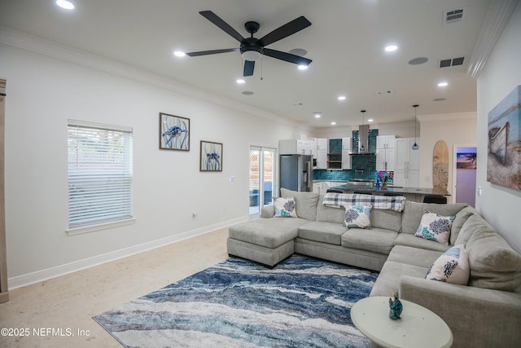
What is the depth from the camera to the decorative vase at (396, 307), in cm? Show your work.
Opposite edges: (395, 290), (396, 320)
Physical span across the line of sight ~ 17.2 cm
Apparent span = sqrt((396 - 395)**2 + (320 - 290)**2) = 30 px
Focal length ~ 250 px
Depth = focal length * physical span / apparent span = 250 * 17.2 / 30 = 143.3 cm
